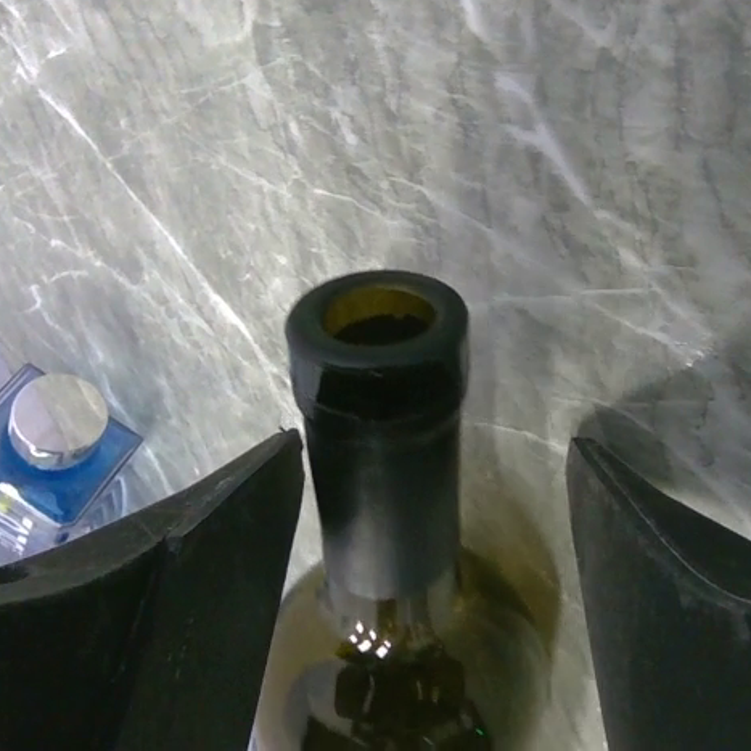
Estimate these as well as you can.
If the gripper were lined up over the blue bottle at pixel (39, 452) but meant to reach the wine bottle at pixel (407, 658), which way should it shift in the image, right or left? right
Imagine a barrier running down the right edge of the frame. Which would be nearer to it sideways, the blue bottle at pixel (39, 452) or the wine bottle at pixel (407, 658)? the wine bottle
With one ping from a sonar on the camera, would it pick up the echo off the wine bottle at pixel (407, 658) before the one off the blue bottle at pixel (39, 452)? yes
If a function returns true when its first argument is farther from the camera, does `check(the blue bottle at pixel (39, 452), the wine bottle at pixel (407, 658))` return true? yes
